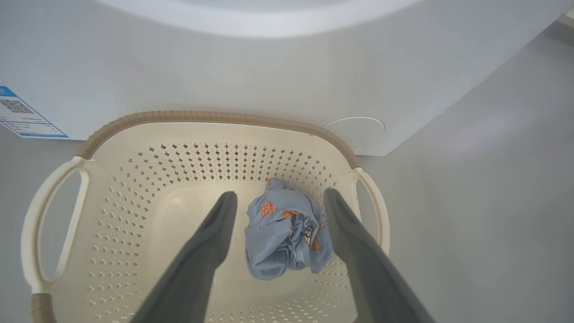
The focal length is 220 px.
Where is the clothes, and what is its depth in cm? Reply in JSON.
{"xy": [287, 233], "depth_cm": 21.8}
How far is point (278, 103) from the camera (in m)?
0.23
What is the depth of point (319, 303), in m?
0.23
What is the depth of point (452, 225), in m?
0.37
